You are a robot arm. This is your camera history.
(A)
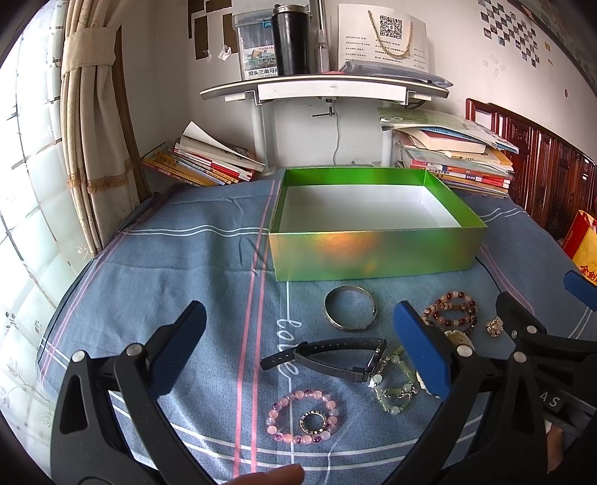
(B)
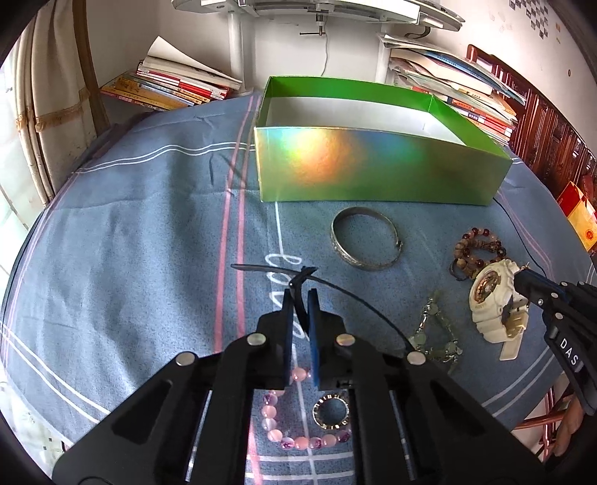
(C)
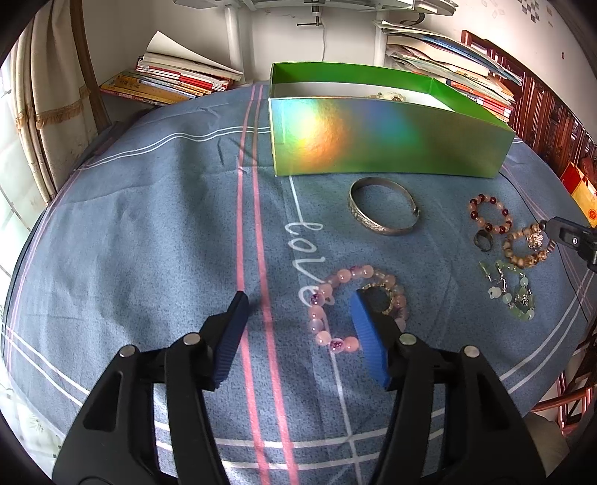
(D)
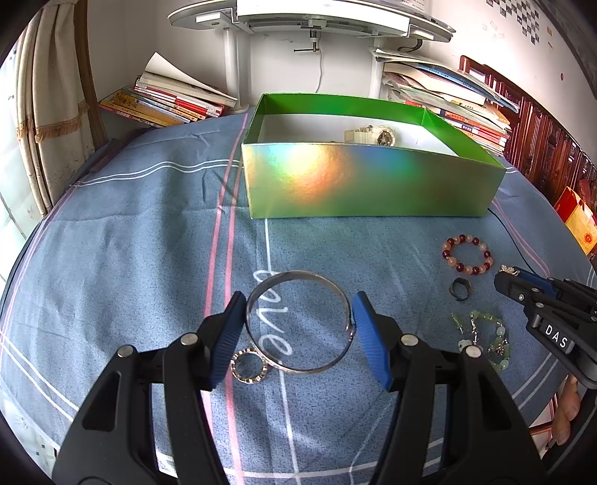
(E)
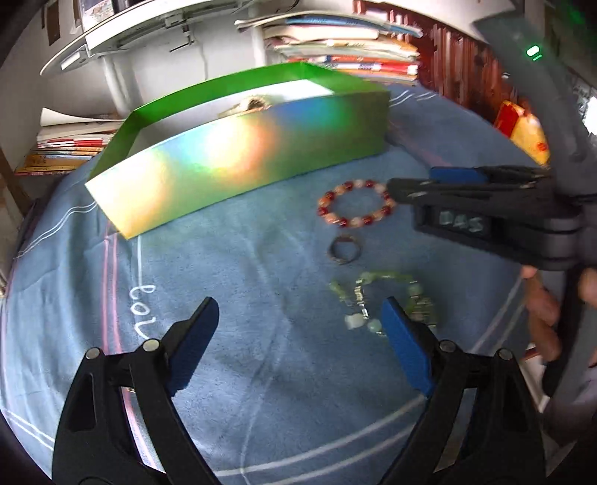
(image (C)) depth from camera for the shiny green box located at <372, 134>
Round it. 17 cm.
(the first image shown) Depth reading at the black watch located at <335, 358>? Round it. 19 cm.
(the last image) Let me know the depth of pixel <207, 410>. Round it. 9 cm.
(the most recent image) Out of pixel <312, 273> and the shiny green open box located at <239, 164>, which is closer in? Pixel <312, 273>.
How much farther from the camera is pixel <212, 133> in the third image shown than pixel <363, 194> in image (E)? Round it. 8 cm.
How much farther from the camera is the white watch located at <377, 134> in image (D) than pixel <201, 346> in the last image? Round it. 20 cm.
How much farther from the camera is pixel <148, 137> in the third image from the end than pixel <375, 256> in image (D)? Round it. 11 cm.
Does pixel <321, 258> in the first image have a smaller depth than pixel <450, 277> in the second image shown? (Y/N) N.
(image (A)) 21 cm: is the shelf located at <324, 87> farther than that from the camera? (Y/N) Y.
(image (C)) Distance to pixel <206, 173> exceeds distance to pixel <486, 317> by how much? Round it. 10 cm.
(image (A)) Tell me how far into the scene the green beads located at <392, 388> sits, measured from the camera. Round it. 16 cm.
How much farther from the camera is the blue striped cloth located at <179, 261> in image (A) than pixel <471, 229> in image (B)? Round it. 13 cm.
